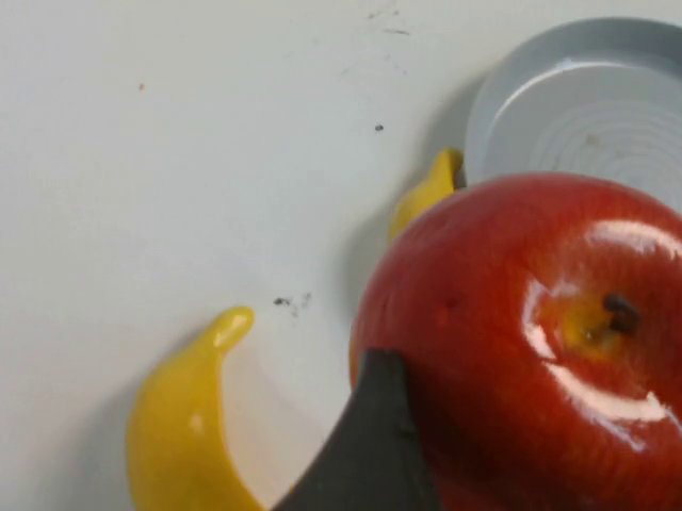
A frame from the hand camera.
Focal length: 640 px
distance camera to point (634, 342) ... 4.3 inches.
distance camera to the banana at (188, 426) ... 8.8 inches.
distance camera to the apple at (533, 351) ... 4.0 inches.
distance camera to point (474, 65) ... 12.9 inches.
